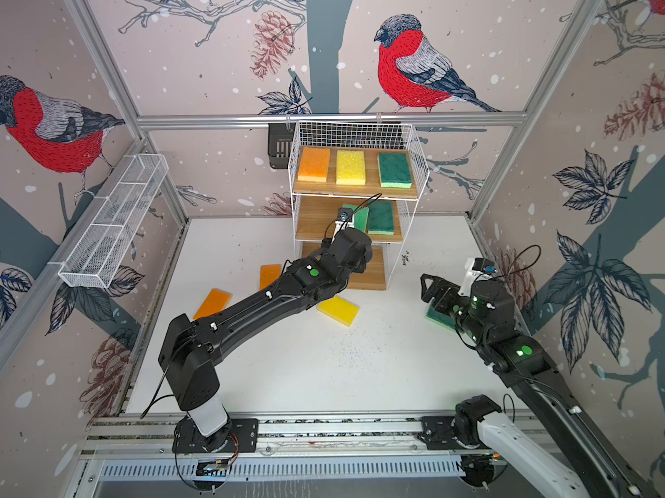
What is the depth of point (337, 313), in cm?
95.1
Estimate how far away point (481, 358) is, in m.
0.551
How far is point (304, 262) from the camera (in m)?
0.581
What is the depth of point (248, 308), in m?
0.479
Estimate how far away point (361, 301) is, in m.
0.992
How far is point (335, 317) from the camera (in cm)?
94.4
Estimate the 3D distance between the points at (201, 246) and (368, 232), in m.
0.651
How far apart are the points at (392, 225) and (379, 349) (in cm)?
36.1
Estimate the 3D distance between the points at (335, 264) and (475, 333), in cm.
29.5
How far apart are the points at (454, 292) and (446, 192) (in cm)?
66.1
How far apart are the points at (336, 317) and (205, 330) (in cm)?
55.6
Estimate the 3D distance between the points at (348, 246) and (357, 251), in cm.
2.4
